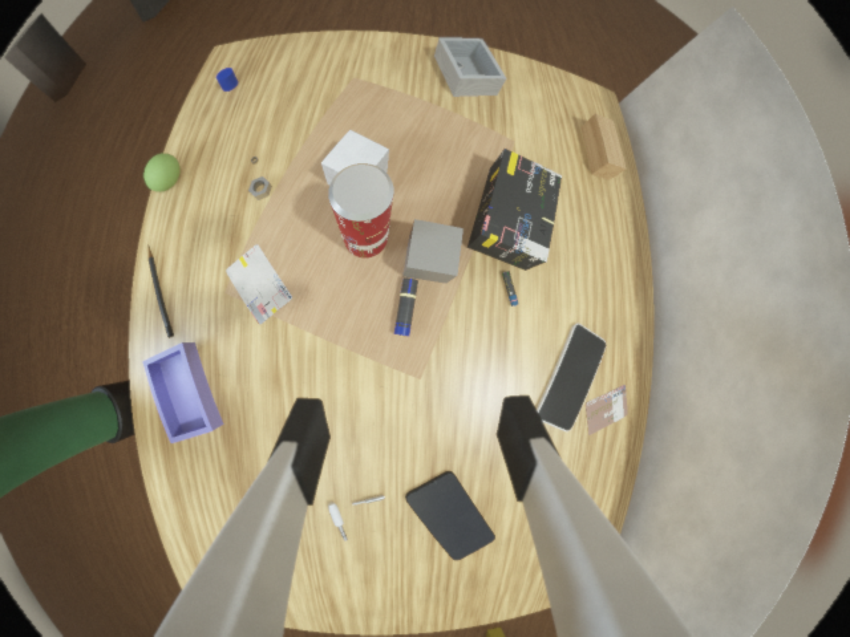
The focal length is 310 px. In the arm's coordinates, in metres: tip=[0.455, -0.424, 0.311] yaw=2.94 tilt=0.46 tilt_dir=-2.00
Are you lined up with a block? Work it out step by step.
Block: pixel (433, 251)
Where the gripper would land: (388, 358)
Offset right in the image: about 0.045 m
Offset up in the image: about 0.113 m
Image right, in the arm's axes = (cos(yaw), sin(yaw)) = (cos(2.94), sin(2.94)) = (-0.980, 0.200)
Image up, in the arm's axes = (-sin(yaw), cos(yaw)) = (-0.200, -0.980)
Move = offset right * image right + offset up * image up = 0.045 * (-0.980, 0.200) + 0.113 * (-0.200, -0.980) = (-0.067, -0.102) m
Goal = tip + move = (0.455, -0.424) + (-0.067, -0.102) = (0.388, -0.526) m
Distance to move = sqrt((-0.067)^2 + (-0.102)^2) = 0.122 m
Lined up (within 0.02 m)? 0.122 >= 0.02, so no
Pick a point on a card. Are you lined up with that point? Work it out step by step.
Card: pixel (258, 284)
Where the gripper would land: (388, 358)
Offset right in the image: about -0.160 m
Offset up in the image: about 0.088 m
Image right, in the arm's axes = (cos(yaw), sin(yaw)) = (cos(2.94), sin(2.94)) = (-0.980, 0.200)
Image up, in the arm's axes = (-sin(yaw), cos(yaw)) = (-0.200, -0.980)
Move = offset right * image right + offset up * image up = -0.160 * (-0.980, 0.200) + 0.088 * (-0.200, -0.980) = (0.139, -0.118) m
Goal = tip + move = (0.455, -0.424) + (0.139, -0.118) = (0.594, -0.542) m
Distance to move = sqrt(0.139^2 + (-0.118)^2) = 0.182 m
Lined up (within 0.02 m)? 0.182 >= 0.02, so no
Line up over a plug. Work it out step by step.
Plug: pixel (369, 499)
Where the gripper would land: (388, 358)
Offset right in the image: about -0.029 m
Offset up in the image: about -0.182 m
Image right, in the arm's axes = (cos(yaw), sin(yaw)) = (cos(2.94), sin(2.94)) = (-0.980, 0.200)
Image up, in the arm's axes = (-sin(yaw), cos(yaw)) = (-0.200, -0.980)
Move = offset right * image right + offset up * image up = -0.029 * (-0.980, 0.200) + (-0.182) * (-0.200, -0.980) = (0.065, 0.173) m
Goal = tip + move = (0.455, -0.424) + (0.065, 0.173) = (0.520, -0.251) m
Distance to move = sqrt(0.065^2 + 0.173^2) = 0.185 m
Lined up before moving (within 0.02 m)? 0.185 >= 0.02, so no
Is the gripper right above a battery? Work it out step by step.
Battery: pixel (405, 307)
Where the gripper would land: (388, 358)
Offset right in the image: about 0.020 m
Offset up in the image: about 0.058 m
Image right, in the arm's axes = (cos(yaw), sin(yaw)) = (cos(2.94), sin(2.94)) = (-0.980, 0.200)
Image up, in the arm's axes = (-sin(yaw), cos(yaw)) = (-0.200, -0.980)
Move = offset right * image right + offset up * image up = 0.020 * (-0.980, 0.200) + 0.058 * (-0.200, -0.980) = (-0.031, -0.053) m
Goal = tip + move = (0.455, -0.424) + (-0.031, -0.053) = (0.424, -0.477) m
Distance to move = sqrt((-0.031)^2 + (-0.053)^2) = 0.061 m
Lined up (within 0.02 m)? 0.061 >= 0.02, so no
